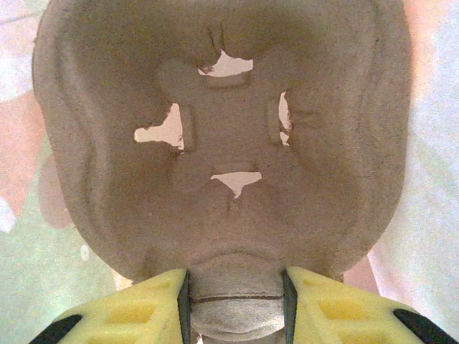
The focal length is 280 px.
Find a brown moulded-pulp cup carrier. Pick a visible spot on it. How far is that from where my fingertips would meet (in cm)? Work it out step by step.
Where the fingertips would meet: pixel (236, 281), depth ≈ 9.3 cm
Brown moulded-pulp cup carrier: pixel (223, 137), depth ≈ 11.4 cm
Ahead = object depth - fingertip depth = 11.4 - 9.3 = 2.1 cm
Right of the fingertips ≈ -0.5 cm
Down from the fingertips ≈ -5.1 cm
Distance = √(ahead² + right² + down²) = √(2.1² + (-0.5)² + (-5.1)²) = 5.5 cm
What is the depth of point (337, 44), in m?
0.080
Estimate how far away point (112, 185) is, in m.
0.089
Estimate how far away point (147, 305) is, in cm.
7.0
